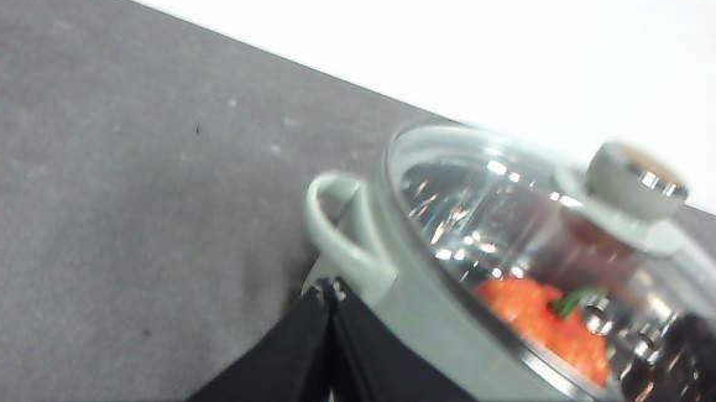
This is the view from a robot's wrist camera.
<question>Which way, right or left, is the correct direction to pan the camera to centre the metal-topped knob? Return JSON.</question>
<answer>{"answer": "right"}</answer>
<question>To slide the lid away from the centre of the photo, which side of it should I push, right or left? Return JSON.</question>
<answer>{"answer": "left"}</answer>
